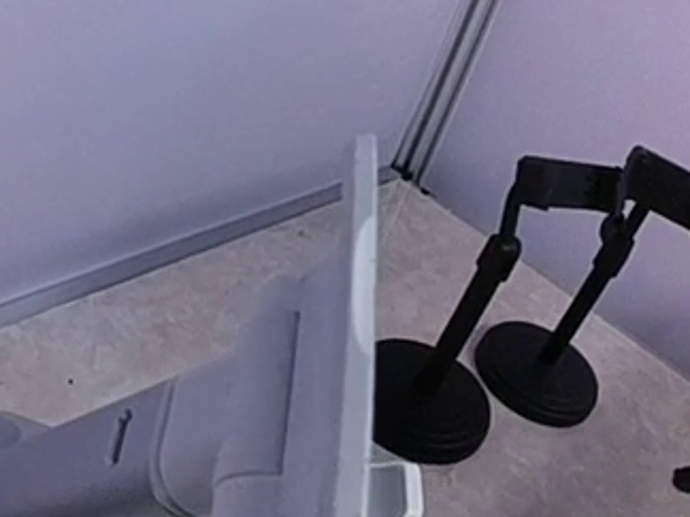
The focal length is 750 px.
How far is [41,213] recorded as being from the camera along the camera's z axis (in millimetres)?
481

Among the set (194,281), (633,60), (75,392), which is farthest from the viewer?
(633,60)

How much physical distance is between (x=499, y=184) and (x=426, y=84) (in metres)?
0.14

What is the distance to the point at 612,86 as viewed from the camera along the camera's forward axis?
2.437ft

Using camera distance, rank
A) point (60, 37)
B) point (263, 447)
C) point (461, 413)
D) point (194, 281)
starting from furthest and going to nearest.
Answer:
point (194, 281) → point (461, 413) → point (60, 37) → point (263, 447)

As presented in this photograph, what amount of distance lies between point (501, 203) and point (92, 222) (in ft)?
1.62

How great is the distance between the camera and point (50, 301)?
506 millimetres

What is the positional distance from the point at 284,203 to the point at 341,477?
664mm

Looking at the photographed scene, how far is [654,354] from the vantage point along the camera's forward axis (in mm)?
789

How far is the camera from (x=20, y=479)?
115 millimetres

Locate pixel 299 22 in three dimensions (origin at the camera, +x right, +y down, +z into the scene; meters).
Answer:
(-0.036, -0.190, 0.585)

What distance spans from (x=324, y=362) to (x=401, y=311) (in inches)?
21.66

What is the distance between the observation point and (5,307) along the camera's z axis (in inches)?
19.18

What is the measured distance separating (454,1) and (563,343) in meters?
0.39

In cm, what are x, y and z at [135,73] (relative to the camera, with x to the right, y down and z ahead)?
(-14.0, -12.3, 47.8)

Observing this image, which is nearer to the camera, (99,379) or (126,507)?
(126,507)

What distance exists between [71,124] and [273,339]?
41.1cm

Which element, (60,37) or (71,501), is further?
(60,37)

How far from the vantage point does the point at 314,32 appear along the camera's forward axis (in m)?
0.61

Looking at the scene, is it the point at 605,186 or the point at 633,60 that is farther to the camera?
the point at 633,60

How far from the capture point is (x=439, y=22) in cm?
77.6

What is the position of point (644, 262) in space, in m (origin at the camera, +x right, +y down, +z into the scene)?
(0.325, 0.007, 0.776)

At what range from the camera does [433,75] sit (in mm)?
831
